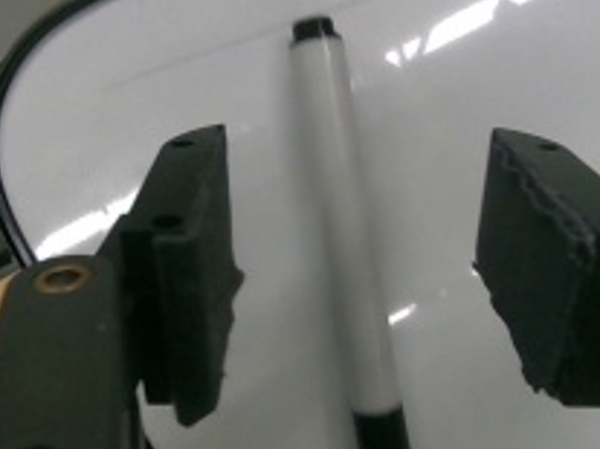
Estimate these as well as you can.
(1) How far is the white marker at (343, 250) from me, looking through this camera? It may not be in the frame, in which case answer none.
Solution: 13.1 cm
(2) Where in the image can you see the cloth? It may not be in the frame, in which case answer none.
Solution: none
